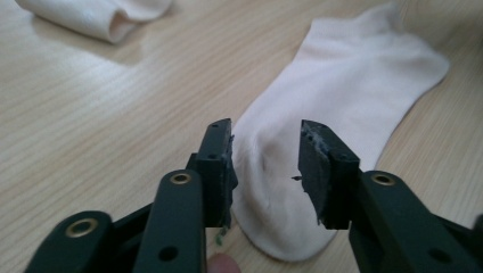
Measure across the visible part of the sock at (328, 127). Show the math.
Actual size ≈ 7.5 cm
Edge pixels: (268, 86), (376, 160)
Size in pixels = √((376 - 268)² + (160 - 86)²) = 131 px
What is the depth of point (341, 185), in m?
0.074
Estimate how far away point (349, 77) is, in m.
0.157
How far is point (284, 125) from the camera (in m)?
0.130
